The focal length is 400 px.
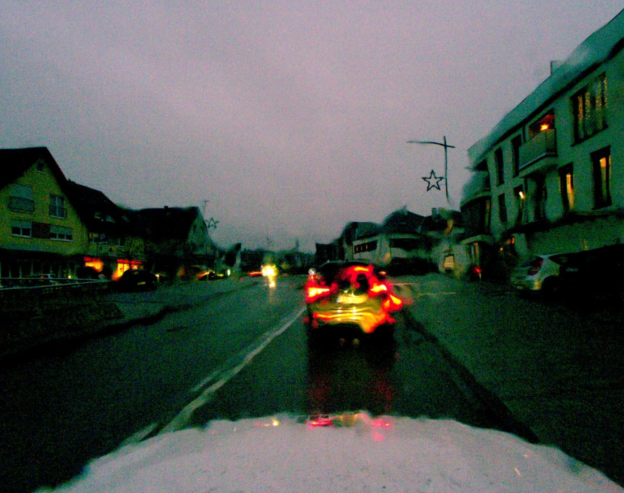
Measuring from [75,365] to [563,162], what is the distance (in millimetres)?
21768

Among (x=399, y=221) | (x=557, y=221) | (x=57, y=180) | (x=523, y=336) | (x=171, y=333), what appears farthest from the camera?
(x=399, y=221)

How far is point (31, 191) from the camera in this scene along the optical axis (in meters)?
35.2

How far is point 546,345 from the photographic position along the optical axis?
21.4 feet

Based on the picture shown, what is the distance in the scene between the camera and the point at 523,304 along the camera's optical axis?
1174cm

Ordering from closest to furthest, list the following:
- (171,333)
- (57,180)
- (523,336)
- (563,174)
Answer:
(523,336), (171,333), (563,174), (57,180)

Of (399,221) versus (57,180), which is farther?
(399,221)

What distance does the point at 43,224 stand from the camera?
3628 cm

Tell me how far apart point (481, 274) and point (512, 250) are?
17.8ft

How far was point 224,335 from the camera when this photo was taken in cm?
894

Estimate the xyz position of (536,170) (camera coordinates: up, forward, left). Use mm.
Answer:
(3987, 21330, -12019)

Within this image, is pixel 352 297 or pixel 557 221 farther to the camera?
pixel 557 221

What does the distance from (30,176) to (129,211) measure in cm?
1311

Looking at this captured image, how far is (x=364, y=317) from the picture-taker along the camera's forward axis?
24.9 ft

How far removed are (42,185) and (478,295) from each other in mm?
37734

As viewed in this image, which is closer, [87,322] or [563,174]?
[87,322]

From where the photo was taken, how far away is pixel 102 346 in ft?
26.4

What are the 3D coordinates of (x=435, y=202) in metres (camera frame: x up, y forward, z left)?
(2.47, 22.86, -7.09)

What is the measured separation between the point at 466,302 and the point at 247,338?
808cm

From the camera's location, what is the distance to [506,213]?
2616cm

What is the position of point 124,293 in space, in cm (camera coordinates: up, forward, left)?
(-277, 2406, 1109)

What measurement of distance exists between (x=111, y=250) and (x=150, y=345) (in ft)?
77.0

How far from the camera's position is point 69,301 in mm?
9834
